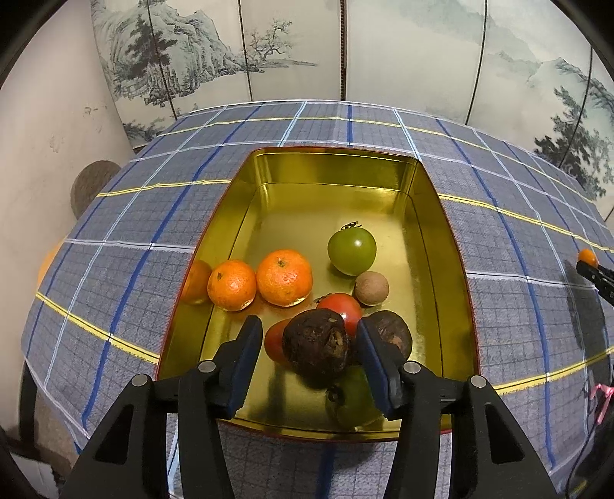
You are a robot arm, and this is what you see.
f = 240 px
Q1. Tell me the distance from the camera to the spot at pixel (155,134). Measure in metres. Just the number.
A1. 1.115

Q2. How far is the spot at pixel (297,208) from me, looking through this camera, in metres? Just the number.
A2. 0.234

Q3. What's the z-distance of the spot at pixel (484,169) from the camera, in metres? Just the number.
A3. 0.292

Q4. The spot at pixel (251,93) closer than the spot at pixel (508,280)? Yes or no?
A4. no

